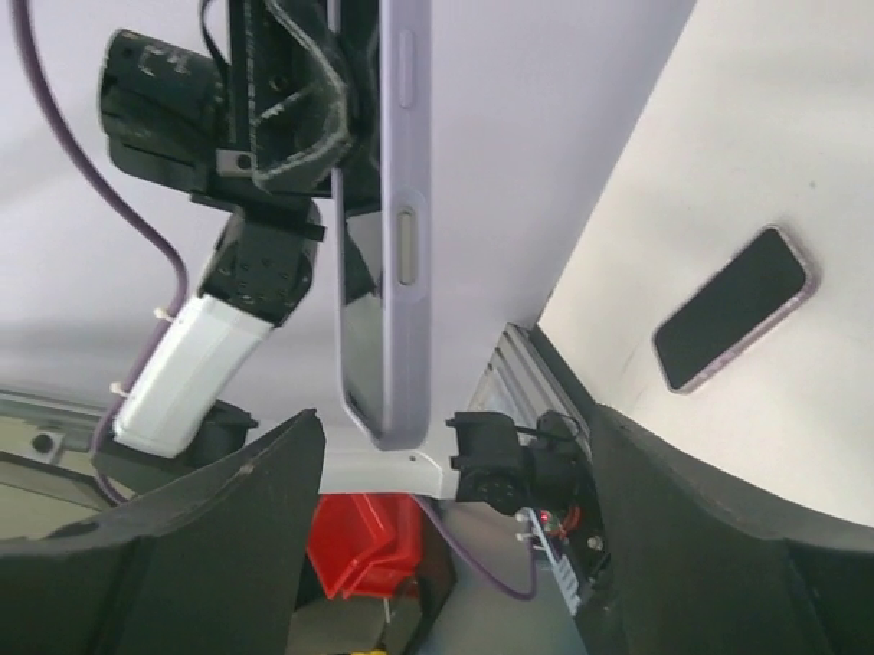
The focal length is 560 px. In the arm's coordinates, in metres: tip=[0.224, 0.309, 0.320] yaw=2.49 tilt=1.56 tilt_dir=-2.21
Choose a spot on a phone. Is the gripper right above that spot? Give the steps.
Phone: pixel (769, 279)
Spot straight below the gripper: (456, 418)
Gap right in the image ≈ -0.053 m (measured in the arm's xy plane; from this camera angle, the point appears right of the landing spot)
Gap up in the image ≈ 0.233 m
Image right, in the arm's axes = (cos(yaw), sin(yaw)) = (cos(2.49), sin(2.49)) = (-0.795, 0.606)
Image up, in the arm's axes = (-sin(yaw), cos(yaw)) = (-0.606, -0.795)
Move = gap right × image right + gap up × image up = -0.053 × (-0.795, 0.606) + 0.233 × (-0.606, -0.795) = (-0.099, -0.217) m
New position = tip + move = (0.224, 0.309) + (-0.099, -0.217) = (0.125, 0.092) m
Length of the move = √((-0.099)² + (-0.217)²) = 0.239 m
Lined up (within 0.02 m)? 0.239 ≥ 0.02, so no
